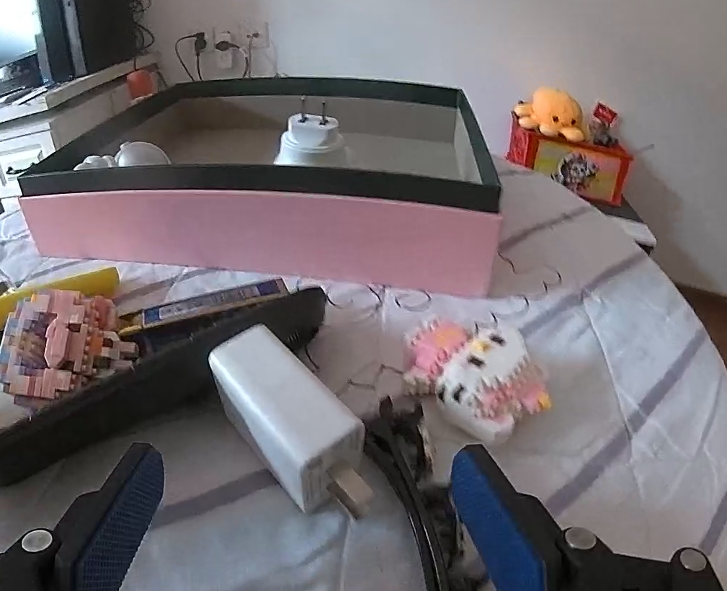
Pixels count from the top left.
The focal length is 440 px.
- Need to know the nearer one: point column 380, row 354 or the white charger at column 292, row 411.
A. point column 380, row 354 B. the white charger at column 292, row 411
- B.
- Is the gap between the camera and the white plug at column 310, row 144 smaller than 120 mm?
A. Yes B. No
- B.
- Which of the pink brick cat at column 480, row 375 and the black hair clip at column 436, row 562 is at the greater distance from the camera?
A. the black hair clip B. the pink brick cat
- B.
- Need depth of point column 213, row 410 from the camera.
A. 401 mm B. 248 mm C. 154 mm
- C.
